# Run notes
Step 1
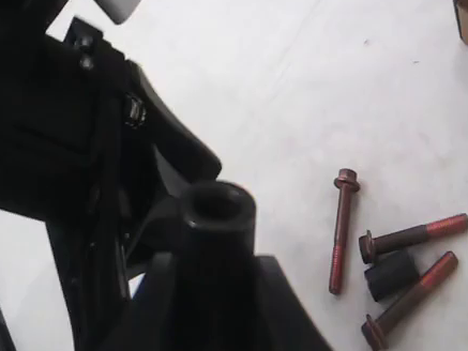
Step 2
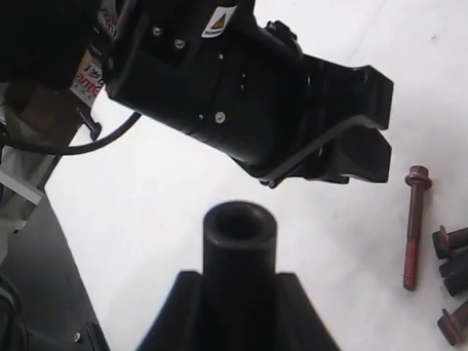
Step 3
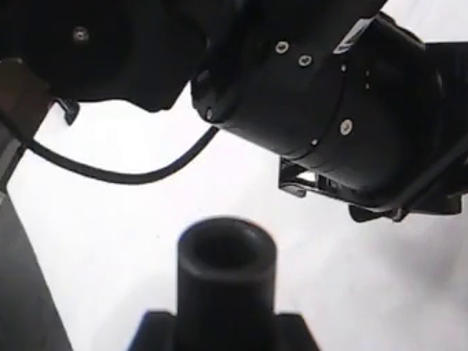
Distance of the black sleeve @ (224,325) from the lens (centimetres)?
10.1 centimetres

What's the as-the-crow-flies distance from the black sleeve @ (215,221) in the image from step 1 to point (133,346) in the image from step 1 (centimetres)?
2.7 centimetres

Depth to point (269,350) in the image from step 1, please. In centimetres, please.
9.3 centimetres

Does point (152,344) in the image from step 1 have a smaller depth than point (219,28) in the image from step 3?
yes

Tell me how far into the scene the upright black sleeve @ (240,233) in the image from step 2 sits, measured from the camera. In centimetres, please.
11.0 centimetres

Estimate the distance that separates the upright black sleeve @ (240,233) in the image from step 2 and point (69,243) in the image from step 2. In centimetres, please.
55.4 centimetres

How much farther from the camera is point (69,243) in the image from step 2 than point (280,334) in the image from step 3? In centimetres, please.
51.4 centimetres

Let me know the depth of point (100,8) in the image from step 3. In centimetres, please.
20.5 centimetres

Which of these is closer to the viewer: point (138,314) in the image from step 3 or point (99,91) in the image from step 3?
point (99,91) in the image from step 3

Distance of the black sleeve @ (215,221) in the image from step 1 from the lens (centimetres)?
10.2 centimetres

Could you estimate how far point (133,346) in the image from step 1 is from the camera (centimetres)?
8.7 centimetres

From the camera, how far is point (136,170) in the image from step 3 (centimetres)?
59.1 centimetres

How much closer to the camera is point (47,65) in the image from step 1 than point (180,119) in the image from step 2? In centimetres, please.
3.4 centimetres

